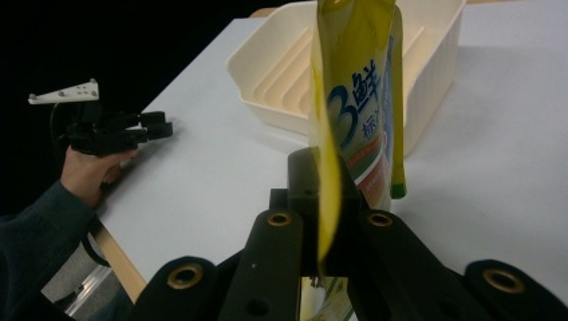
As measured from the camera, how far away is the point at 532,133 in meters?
0.245

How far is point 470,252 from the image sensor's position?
215mm

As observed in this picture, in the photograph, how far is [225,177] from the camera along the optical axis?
37.6cm

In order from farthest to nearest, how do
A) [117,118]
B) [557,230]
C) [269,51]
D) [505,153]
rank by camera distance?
[117,118], [269,51], [505,153], [557,230]

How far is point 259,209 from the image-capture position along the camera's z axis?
0.321 m

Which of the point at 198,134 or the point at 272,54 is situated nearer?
the point at 272,54

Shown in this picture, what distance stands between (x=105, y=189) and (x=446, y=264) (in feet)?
1.632

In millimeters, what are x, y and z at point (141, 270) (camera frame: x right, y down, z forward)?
(-168, 131, 343)

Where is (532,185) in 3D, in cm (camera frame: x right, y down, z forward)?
(19.3, 1.9, 22.3)

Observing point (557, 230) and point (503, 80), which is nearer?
point (557, 230)

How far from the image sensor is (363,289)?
0.071 metres

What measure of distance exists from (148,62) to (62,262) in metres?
0.839

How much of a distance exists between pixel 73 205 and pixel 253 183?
26.9cm

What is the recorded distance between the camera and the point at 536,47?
29.3 cm

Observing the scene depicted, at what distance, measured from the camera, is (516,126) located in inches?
10.02

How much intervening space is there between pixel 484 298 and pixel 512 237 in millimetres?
206

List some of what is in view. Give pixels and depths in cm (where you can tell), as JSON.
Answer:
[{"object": "tray", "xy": [281, 74], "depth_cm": 37.2}, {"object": "pouch", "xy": [355, 126]}]

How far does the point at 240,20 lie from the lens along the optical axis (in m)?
0.663
